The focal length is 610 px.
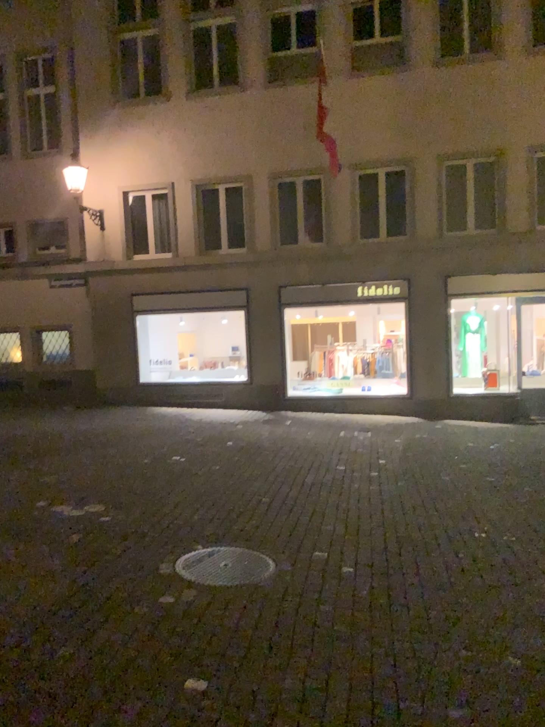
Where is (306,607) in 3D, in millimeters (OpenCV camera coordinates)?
(223, 1595, 3844)

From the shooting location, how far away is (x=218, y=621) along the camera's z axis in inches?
143

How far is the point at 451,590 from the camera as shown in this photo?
13.6 feet

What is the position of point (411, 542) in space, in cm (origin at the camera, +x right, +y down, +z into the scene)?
(115, 153, 499)

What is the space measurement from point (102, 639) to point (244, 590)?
1034mm

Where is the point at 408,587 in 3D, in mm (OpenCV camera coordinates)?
(947, 1599, 4184)

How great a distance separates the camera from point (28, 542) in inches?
177

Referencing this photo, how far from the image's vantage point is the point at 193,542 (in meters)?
4.73

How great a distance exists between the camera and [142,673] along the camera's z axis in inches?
120

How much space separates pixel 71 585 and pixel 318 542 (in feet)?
6.33

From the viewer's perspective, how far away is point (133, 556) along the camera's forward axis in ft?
14.5

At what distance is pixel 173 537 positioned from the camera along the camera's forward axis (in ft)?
15.7

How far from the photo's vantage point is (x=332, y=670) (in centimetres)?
314

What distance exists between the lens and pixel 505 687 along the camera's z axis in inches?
118
